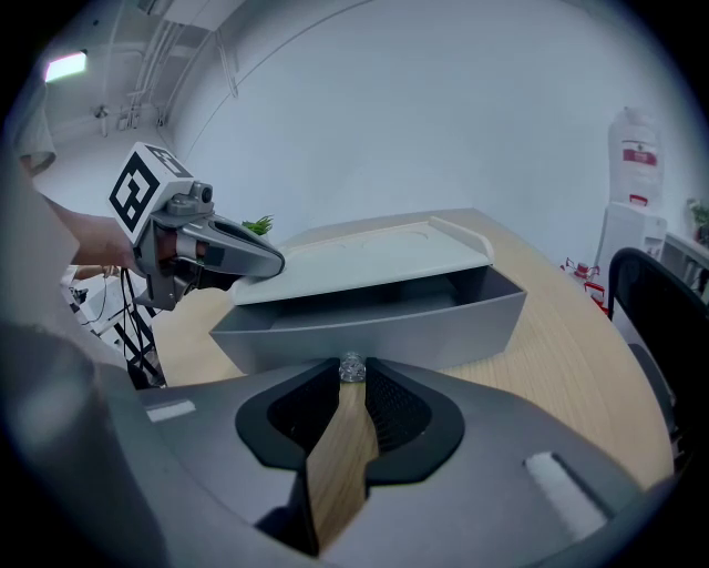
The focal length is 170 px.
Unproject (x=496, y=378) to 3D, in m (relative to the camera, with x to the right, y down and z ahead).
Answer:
(0.107, 0.075, 0.093)

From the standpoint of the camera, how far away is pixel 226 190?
1.22m

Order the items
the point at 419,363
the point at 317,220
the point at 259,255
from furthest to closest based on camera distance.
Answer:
the point at 317,220, the point at 259,255, the point at 419,363

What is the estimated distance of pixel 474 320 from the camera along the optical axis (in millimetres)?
102

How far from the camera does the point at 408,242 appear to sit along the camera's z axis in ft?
0.58

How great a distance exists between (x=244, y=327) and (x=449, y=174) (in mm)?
915

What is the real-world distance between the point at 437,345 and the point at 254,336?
0.458ft

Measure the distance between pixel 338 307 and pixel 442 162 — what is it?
836 mm

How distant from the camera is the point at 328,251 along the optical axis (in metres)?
0.21

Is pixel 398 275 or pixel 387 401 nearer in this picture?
pixel 387 401

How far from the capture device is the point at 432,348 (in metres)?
0.11

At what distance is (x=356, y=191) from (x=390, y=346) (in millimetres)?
907

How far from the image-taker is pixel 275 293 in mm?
141

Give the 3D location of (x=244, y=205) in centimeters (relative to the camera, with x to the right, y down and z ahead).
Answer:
(-95.0, -63.0, 121.6)

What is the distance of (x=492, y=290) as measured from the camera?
0.11 m

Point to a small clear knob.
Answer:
(351,367)

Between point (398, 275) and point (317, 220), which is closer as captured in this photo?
point (398, 275)

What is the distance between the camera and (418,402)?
58 mm
